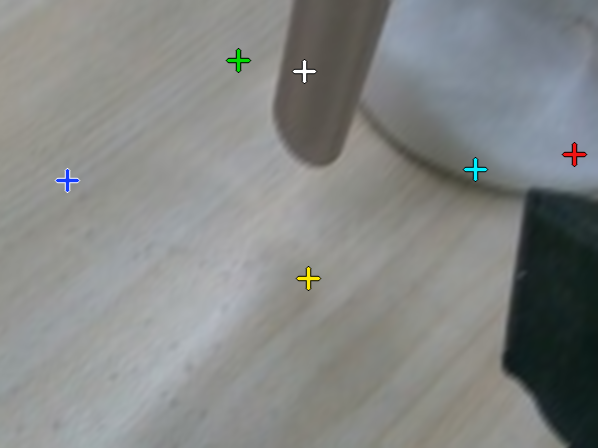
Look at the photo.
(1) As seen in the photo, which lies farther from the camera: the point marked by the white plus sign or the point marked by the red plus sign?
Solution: The point marked by the red plus sign.
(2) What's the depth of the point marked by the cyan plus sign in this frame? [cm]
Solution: 18.2 centimeters.
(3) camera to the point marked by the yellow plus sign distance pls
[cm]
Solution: 16.6 centimeters.
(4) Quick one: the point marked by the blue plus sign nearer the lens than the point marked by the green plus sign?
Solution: Yes.
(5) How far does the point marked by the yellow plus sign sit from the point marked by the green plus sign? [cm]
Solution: 6.5 centimeters.
